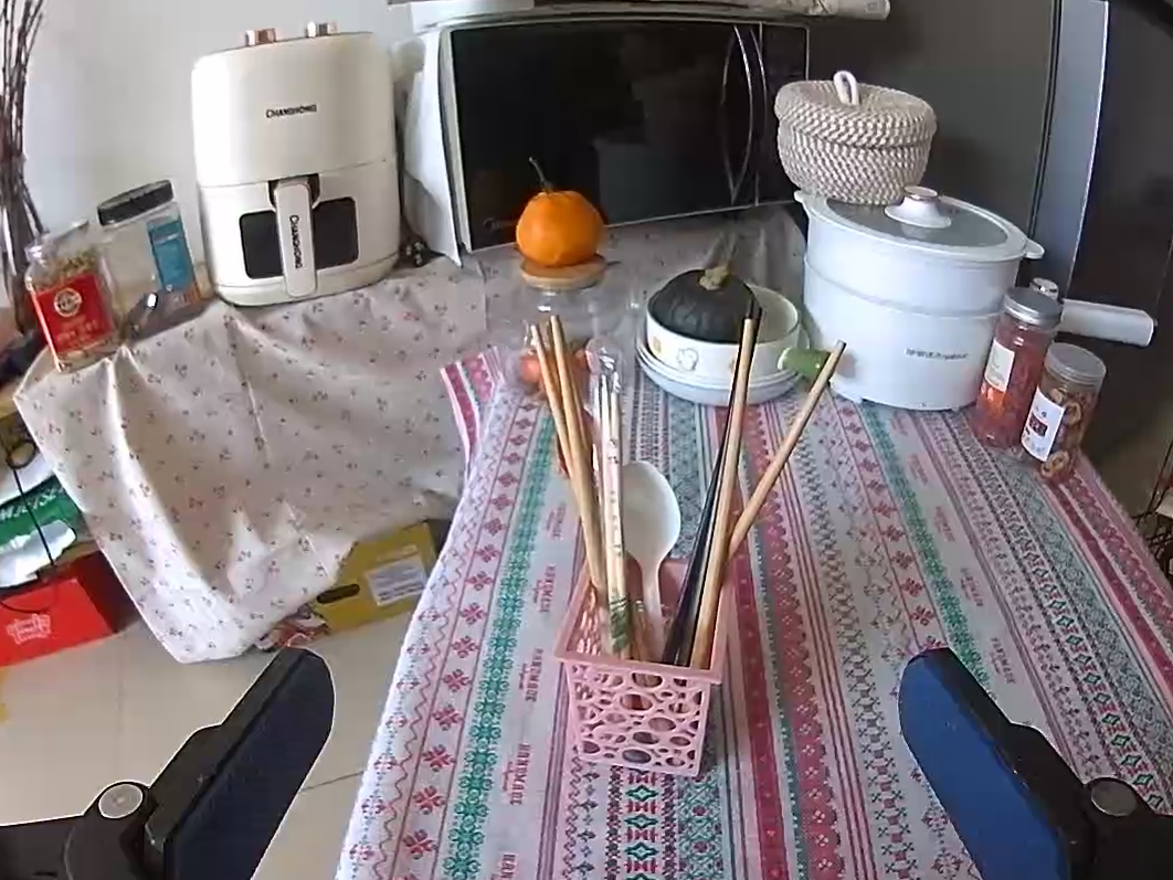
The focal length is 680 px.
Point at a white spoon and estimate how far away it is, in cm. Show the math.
Location: (650, 504)
Edge pixels: (646, 462), (662, 626)
Size in the image = √((662 − 646)² + (626 − 462)²) = 165 px
True size ≈ 8.7 cm
Depth = focal length × true size ÷ size in the image = 680 × 8.7 ÷ 165 = 35.9 cm
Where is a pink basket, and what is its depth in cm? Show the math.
Location: (637, 713)
Edge pixels: (560, 659), (722, 678)
Size in the image = √((722 − 560)² + (678 − 659)²) = 163 px
True size ≈ 7.6 cm
Depth = focal length × true size ÷ size in the image = 680 × 7.6 ÷ 163 = 31.7 cm
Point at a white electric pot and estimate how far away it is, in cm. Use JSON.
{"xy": [907, 284], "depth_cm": 55.6}
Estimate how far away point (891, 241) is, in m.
0.542
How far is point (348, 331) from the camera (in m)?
0.711
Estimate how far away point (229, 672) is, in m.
0.758
